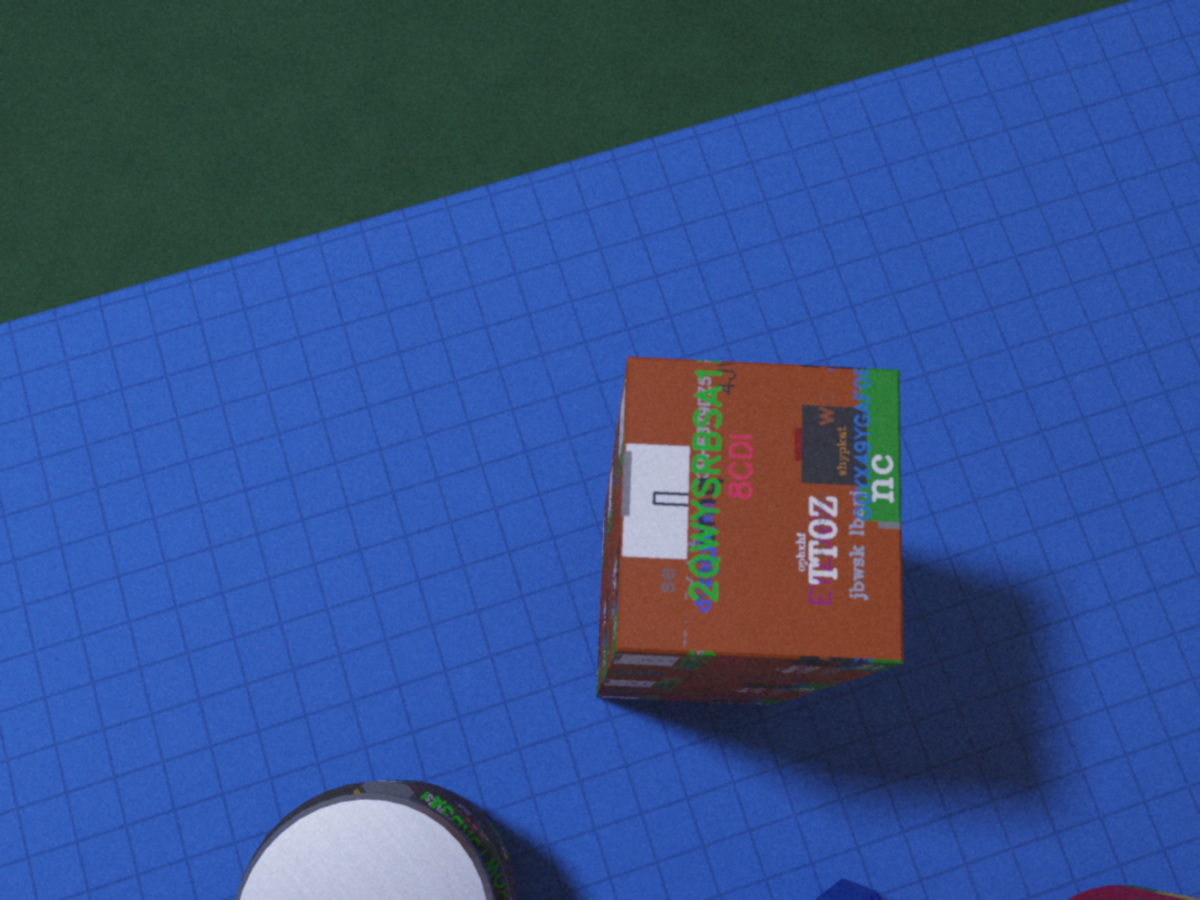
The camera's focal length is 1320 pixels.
In terms of distance from the camera, does the box near [750, 531] exceed the spot at pixel [98, 130]?
=> nope
Estimate depth: the spot at pixel [234, 828]. (in inches) Tell me briefly.
=> Its depth is about 19.7 in.
From the viewpoint of this shot, is the spot at pixel [1084, 325] under 50 in away?
=> yep
What depth would a depth sensor at the camera report for the spot at pixel [389, 852], in inches? Tell me briefly.
=> Maybe 16.0 in.
Along the viewing direction, how far away is the spot at pixel [285, 823], in inches? Tell me briefly.
=> The depth is 16.1 in.
the spot at pixel [608, 670] or the spot at pixel [85, 651] nearer to camera
Tell me briefly.
=> The spot at pixel [608, 670] is in front.
